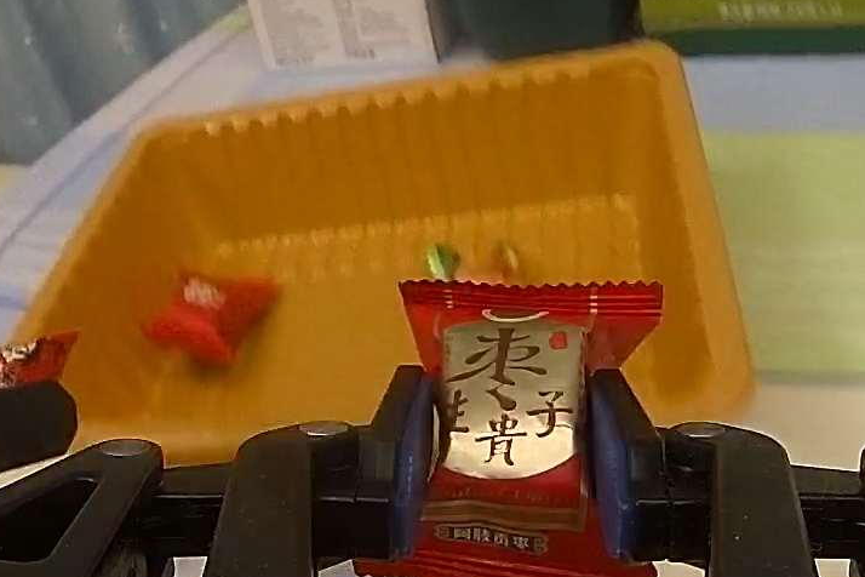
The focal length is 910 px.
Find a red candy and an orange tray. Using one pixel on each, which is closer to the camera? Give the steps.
Red candy: at (210, 310), depth ≈ 37.6 cm
Orange tray: at (573, 163), depth ≈ 42.6 cm
Depths: 37.6 < 42.6
Closer to the camera: red candy
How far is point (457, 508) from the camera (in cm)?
12.6
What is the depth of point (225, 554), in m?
0.069
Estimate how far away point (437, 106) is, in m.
0.421
